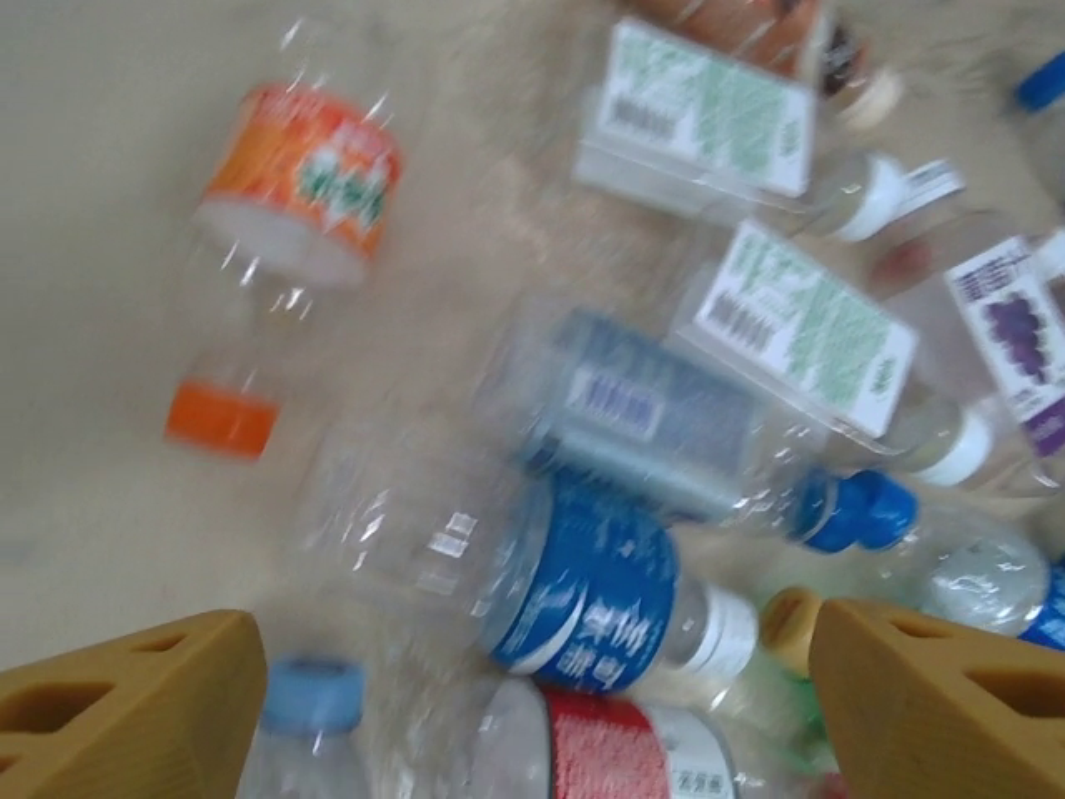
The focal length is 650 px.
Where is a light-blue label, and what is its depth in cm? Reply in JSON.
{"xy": [589, 625], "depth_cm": 19.7}
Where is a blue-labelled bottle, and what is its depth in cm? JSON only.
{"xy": [583, 395], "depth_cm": 21.7}
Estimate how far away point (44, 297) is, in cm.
22.6
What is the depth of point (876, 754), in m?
0.08
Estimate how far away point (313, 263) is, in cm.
20.6
